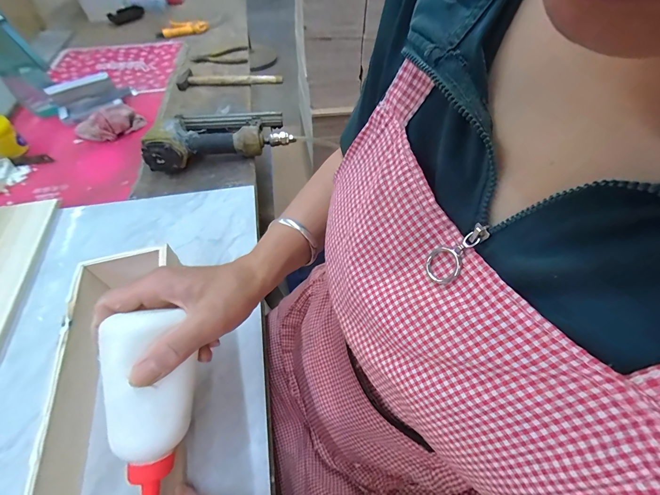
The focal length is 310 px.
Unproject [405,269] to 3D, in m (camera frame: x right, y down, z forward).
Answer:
(0.046, 0.014, 0.186)

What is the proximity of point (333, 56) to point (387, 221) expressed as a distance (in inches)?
18.86

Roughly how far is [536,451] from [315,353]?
0.27 meters

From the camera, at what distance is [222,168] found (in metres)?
0.56

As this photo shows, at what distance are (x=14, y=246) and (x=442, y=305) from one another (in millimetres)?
580

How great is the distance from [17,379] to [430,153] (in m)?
0.47

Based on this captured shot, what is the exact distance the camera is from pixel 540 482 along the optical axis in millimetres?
132

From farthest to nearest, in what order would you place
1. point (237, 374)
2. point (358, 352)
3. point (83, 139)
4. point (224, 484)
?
point (83, 139), point (237, 374), point (224, 484), point (358, 352)

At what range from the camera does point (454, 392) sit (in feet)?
0.51

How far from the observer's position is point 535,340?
5.15 inches

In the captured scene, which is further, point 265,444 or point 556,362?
point 265,444

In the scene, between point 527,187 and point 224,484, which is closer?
point 527,187

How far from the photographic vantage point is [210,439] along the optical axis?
0.987ft

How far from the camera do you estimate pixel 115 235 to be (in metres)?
0.45

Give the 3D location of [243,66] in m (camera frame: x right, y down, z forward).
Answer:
(-0.228, -0.477, 0.802)

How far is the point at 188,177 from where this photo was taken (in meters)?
0.54

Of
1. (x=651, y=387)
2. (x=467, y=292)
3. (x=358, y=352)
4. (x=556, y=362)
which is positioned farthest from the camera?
(x=358, y=352)

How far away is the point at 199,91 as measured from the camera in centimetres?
72.7

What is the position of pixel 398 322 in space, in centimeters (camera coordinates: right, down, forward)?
(4.0, 4.4, 17.7)

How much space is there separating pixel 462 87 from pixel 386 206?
0.07m

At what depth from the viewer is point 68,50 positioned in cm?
84.6

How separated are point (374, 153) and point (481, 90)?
76 millimetres

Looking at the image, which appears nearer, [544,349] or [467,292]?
[544,349]
